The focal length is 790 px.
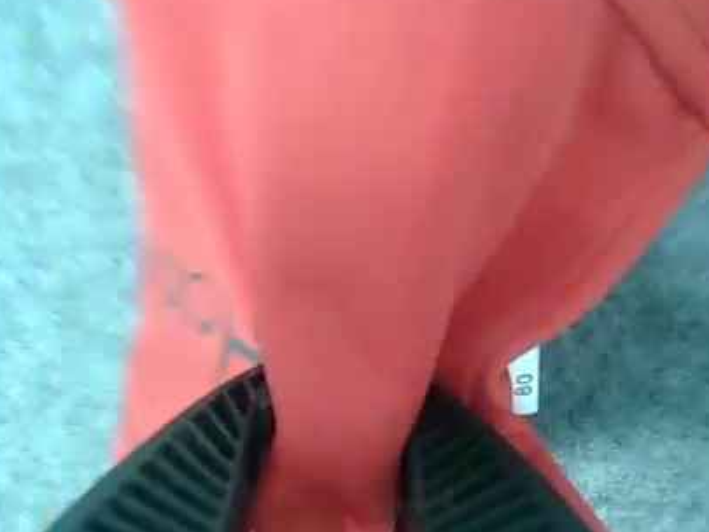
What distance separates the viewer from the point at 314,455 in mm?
122

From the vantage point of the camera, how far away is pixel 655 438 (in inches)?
6.46

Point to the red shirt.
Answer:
(387, 98)

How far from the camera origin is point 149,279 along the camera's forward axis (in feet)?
0.616

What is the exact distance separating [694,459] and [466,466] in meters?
0.080

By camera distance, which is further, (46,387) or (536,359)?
(46,387)

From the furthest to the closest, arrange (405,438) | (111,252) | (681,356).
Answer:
(111,252) > (681,356) > (405,438)

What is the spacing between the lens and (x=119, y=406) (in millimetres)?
199

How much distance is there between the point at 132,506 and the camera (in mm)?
96

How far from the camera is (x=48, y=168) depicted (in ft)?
0.635

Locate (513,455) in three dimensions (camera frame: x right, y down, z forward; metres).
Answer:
(0.022, 0.026, 0.107)

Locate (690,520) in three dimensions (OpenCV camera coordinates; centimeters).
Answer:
(7.1, 5.4, 16.5)

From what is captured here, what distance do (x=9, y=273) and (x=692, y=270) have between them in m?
0.161

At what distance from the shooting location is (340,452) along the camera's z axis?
121 millimetres

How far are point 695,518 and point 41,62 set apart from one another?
7.05 inches

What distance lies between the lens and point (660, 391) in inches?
6.39

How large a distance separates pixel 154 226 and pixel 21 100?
4.5 cm

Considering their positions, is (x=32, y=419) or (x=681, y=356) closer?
(x=681, y=356)
